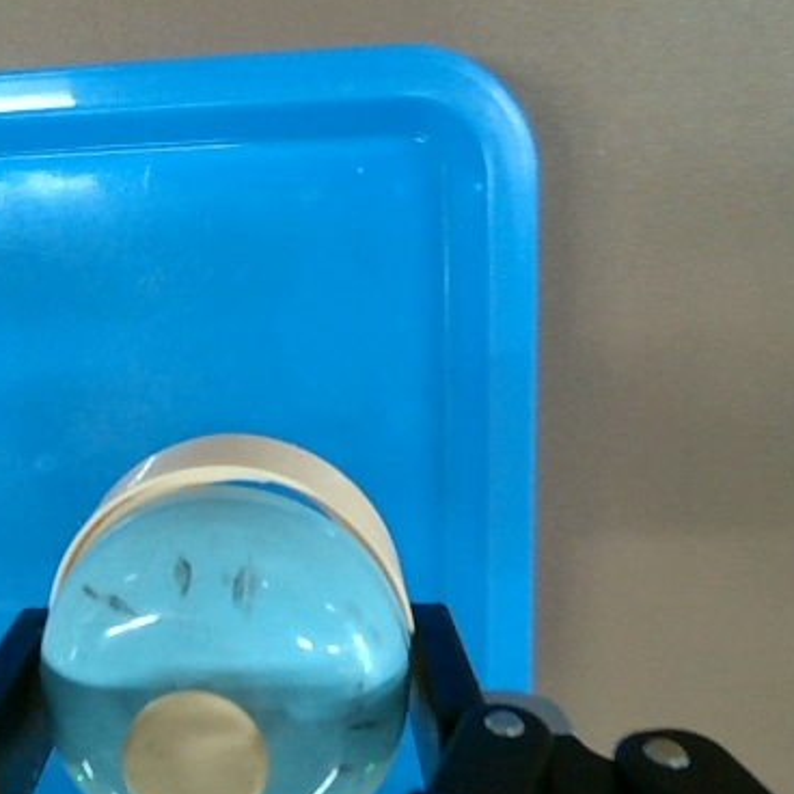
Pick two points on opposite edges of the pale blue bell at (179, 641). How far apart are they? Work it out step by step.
Physical size ~ 5.6 cm
Endpoints: (42, 641), (413, 641)
Size in pixels = 413 - 42 = 371 px
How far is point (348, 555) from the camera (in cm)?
12.3
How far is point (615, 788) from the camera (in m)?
0.104
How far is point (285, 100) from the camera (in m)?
0.233
